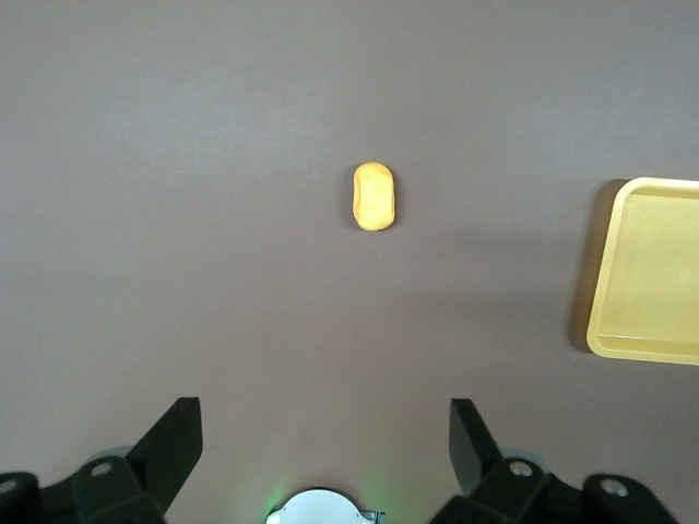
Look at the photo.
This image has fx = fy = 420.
Input: Depth to the potato at x=375, y=198, please. Answer in mm.
Output: That's 567 mm.
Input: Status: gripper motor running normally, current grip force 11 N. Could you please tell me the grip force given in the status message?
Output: 11 N
Input: For the log: distance between the spot at x=372, y=248 and the spot at x=386, y=108, in mm?
Output: Best guess: 199 mm.
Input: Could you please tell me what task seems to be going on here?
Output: The gripper seems to be getting ready to pick up the small yellow object, perhaps to put it in the tray.
Input: Estimate the distance that separates the spot at x=363, y=16 and the potato at x=375, y=198. Answer in mm.
Output: About 247 mm apart.
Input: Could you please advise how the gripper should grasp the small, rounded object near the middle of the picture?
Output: Gently, across its narrower sides
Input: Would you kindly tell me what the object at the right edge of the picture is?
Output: A shallow yellow tray
